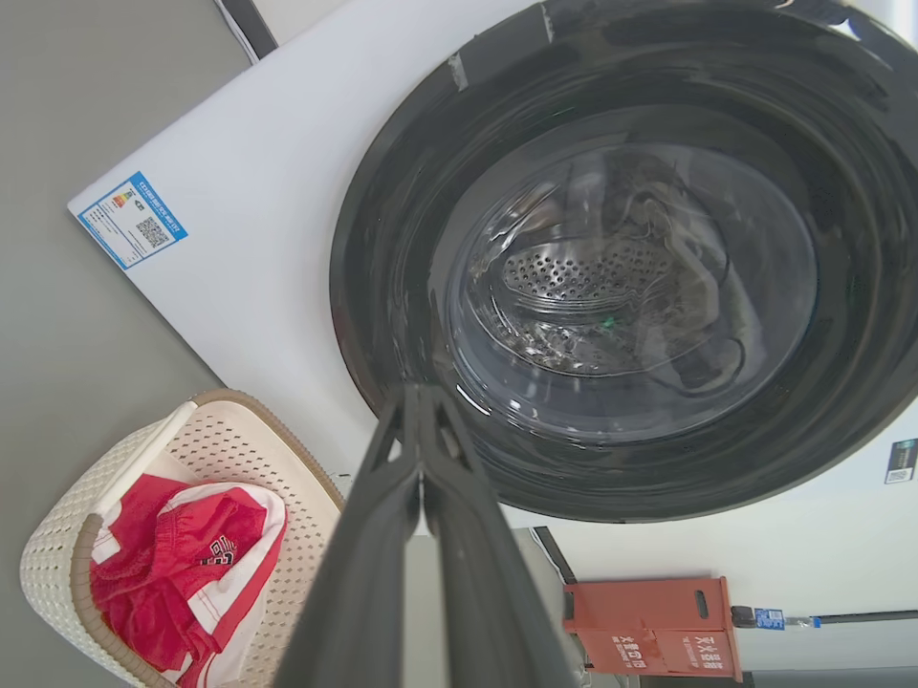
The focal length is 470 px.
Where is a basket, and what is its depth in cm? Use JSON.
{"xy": [221, 440], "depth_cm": 49.3}
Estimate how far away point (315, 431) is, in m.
0.563
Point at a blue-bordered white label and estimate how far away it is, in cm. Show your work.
Pixel: (132, 223)
Edges: (109, 193), (153, 254)
Size in the image = sqrt((153 - 109)**2 + (254 - 193)**2) = 75 px
True size ~ 6.9 cm
Distance = focal length * true size / size in the image = 470 * 6.9 / 75 = 43.2 cm
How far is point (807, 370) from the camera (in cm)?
39.7
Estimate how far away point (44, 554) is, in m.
0.333
